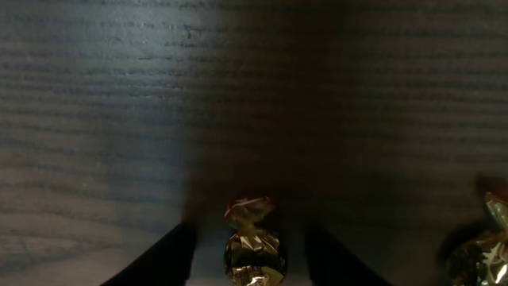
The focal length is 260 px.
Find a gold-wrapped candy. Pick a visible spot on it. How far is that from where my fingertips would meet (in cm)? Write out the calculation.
Where the fingertips would meet: pixel (253, 225), depth ≈ 9.9 cm
Gold-wrapped candy: pixel (255, 257), depth ≈ 8.3 cm
Forward = object depth - fingertip depth = 8.3 - 9.9 = -1.6 cm
Right of the fingertips ≈ 0.1 cm
Down from the fingertips ≈ 0.6 cm
Distance = √(forward² + right² + down²) = √((-1.6)² + 0.1² + 0.6²) = 1.7 cm
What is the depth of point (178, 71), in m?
0.07
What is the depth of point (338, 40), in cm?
7.1
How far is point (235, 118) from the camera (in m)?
0.08
